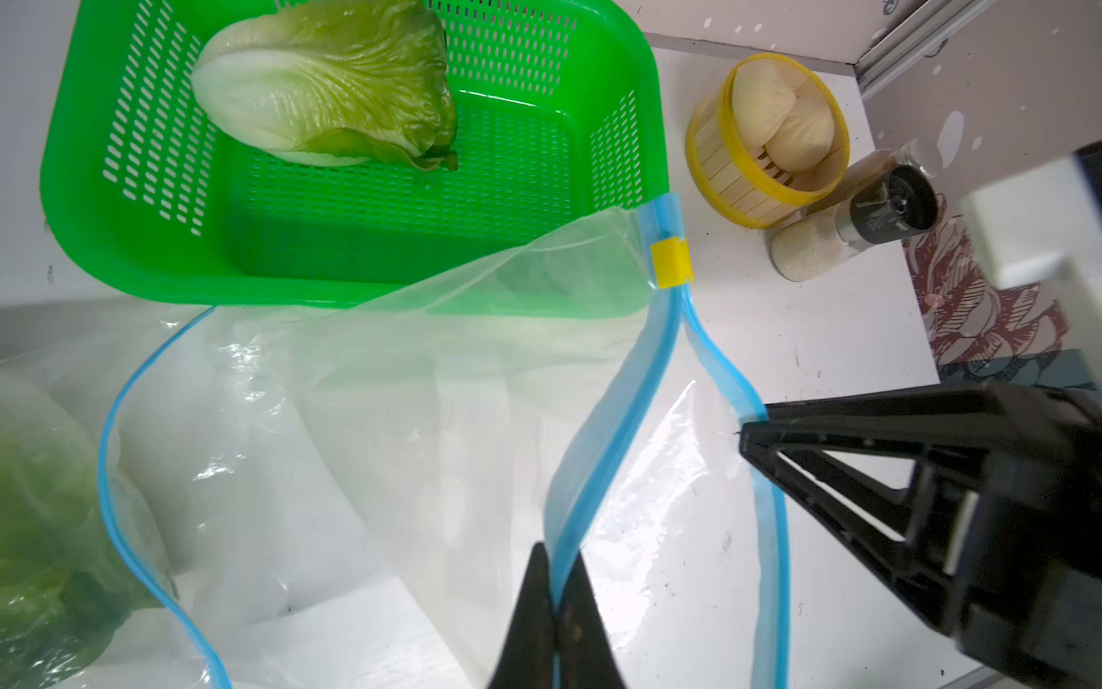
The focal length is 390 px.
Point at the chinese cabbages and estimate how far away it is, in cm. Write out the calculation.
Location: (322, 89)
Edge pixels: (191, 85), (449, 85)
Span in pixels = 449 - 191 = 258 px
True span ≈ 17.2 cm
Distance = focal length * true span / span in pixels = 390 * 17.2 / 258 = 26.0 cm
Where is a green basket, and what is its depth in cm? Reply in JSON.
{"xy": [148, 256], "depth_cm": 22.9}
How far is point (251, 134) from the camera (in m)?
0.278
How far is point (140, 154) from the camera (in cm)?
24.2
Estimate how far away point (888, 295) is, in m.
0.493
